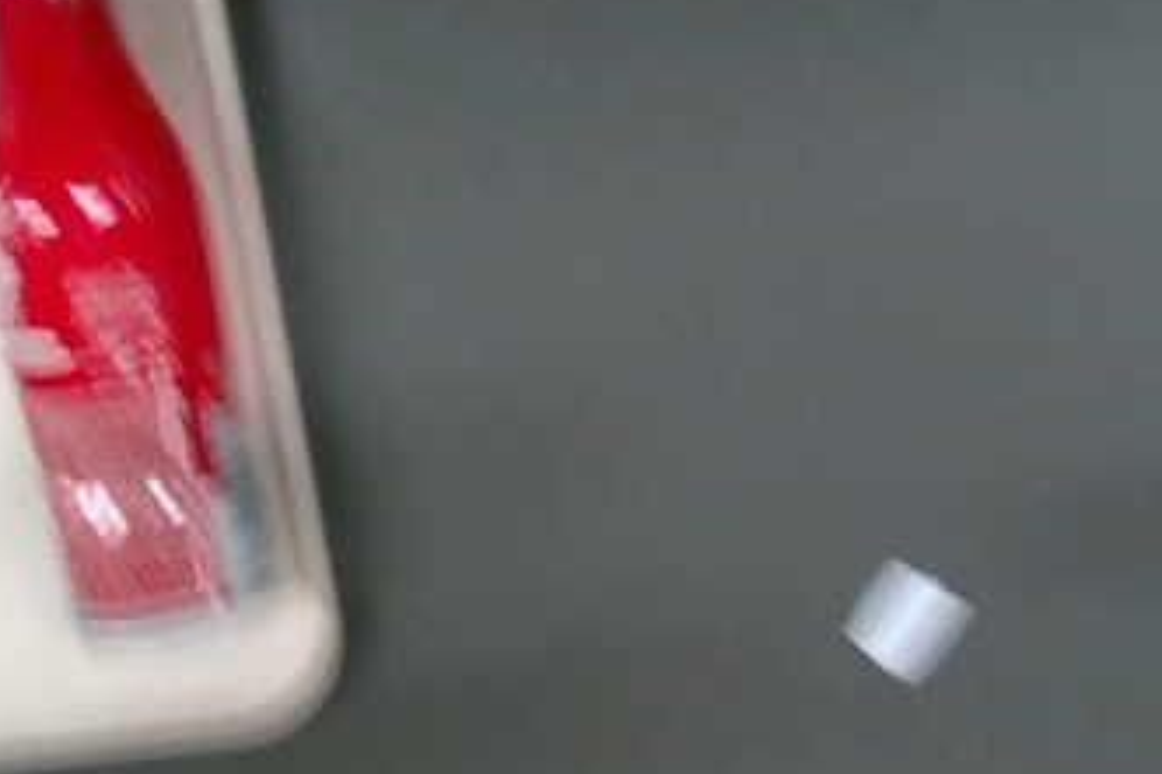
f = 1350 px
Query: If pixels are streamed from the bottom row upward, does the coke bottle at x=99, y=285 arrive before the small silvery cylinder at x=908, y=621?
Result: no
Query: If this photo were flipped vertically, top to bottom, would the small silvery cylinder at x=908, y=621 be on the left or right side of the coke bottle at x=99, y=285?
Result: right
